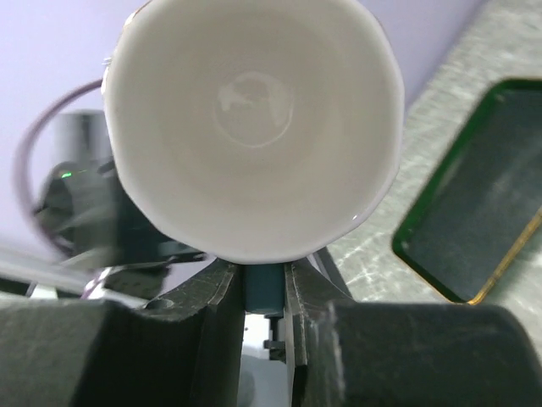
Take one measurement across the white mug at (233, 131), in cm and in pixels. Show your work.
True size ≈ 8.1 cm
Edges: (109, 131), (400, 131)
Size in pixels = 400 − 109 = 291 px
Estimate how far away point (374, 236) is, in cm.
63.0
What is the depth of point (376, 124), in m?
0.097
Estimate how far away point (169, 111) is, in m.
0.101
